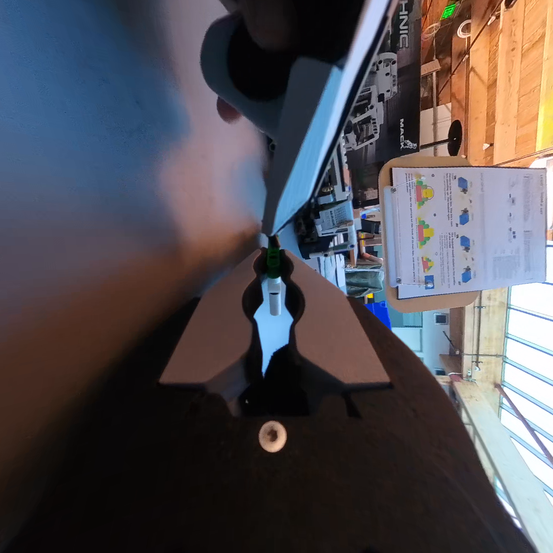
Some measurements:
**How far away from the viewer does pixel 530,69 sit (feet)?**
12.4 feet

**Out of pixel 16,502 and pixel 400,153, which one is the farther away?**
pixel 400,153

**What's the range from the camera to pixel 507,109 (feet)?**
13.8 feet

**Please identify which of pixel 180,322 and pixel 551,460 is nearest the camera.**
pixel 180,322

